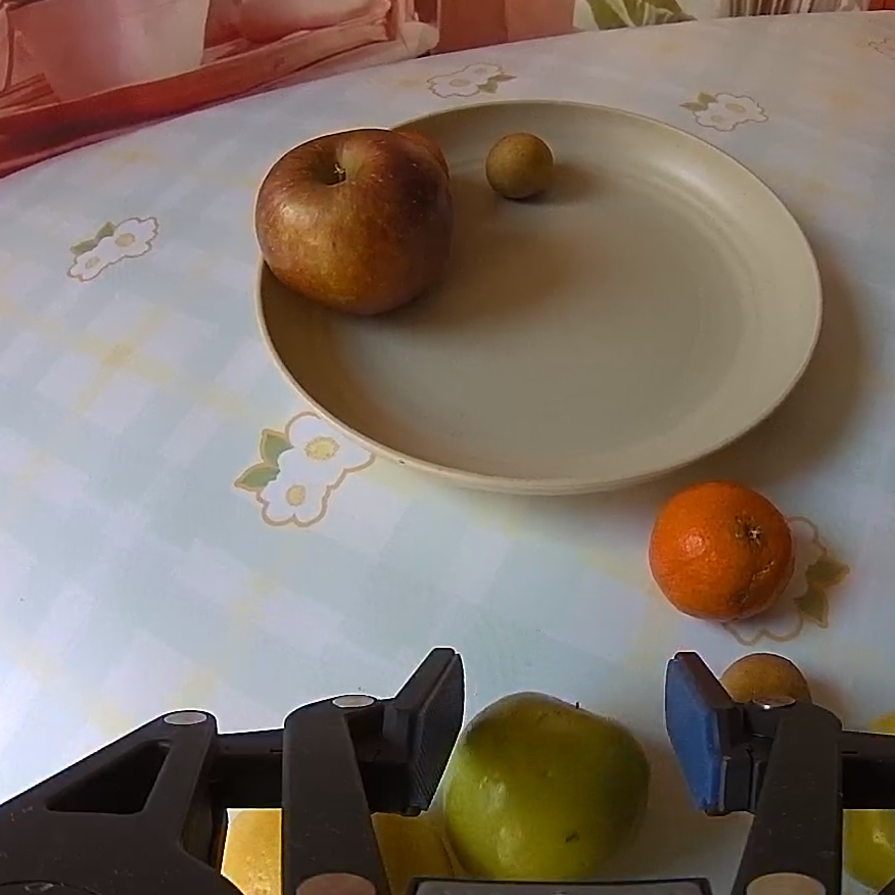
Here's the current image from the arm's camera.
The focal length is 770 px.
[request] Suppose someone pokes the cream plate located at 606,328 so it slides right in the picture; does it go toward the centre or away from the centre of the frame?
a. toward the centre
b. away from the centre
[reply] b
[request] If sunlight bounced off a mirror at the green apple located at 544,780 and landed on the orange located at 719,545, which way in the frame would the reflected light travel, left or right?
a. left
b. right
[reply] b
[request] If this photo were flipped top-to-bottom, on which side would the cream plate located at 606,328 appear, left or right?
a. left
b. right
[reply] b
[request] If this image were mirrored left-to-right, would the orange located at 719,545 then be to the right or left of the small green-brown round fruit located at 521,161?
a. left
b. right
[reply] a
